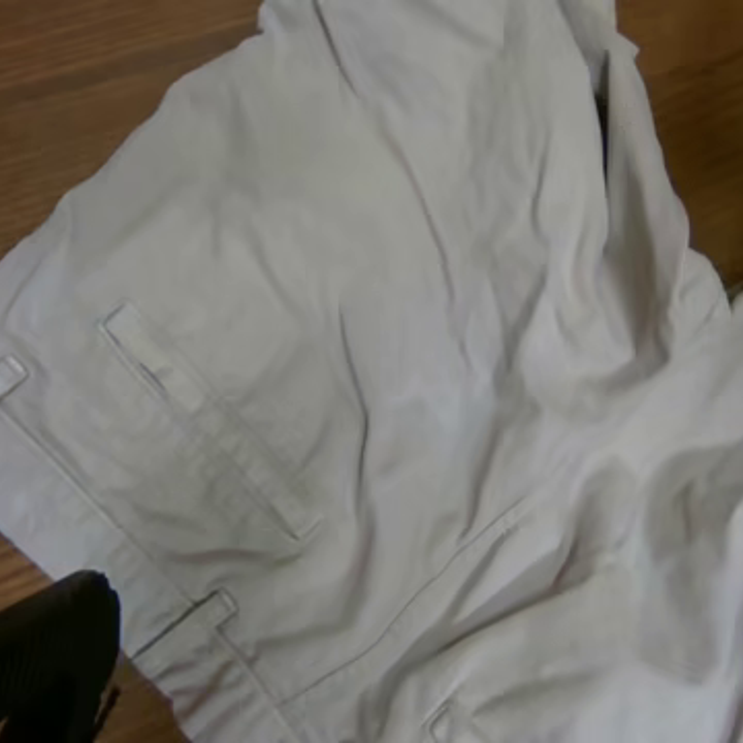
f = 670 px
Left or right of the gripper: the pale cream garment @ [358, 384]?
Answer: For the pale cream garment, it's left.
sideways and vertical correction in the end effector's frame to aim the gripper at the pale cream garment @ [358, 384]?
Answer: It's 4.3 cm to the left and 8.8 cm down in the gripper's frame.
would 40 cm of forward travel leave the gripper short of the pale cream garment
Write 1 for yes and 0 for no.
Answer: 0
